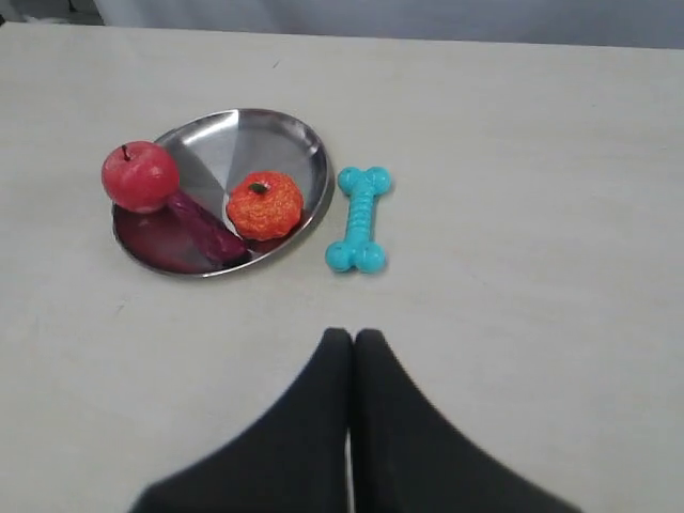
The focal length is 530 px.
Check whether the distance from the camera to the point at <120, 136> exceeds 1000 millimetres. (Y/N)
N.
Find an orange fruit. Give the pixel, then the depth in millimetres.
<264, 204>, 542 millimetres
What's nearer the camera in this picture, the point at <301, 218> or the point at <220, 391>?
point at <220, 391>
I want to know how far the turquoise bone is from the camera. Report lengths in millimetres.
545
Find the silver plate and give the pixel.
<241, 133>
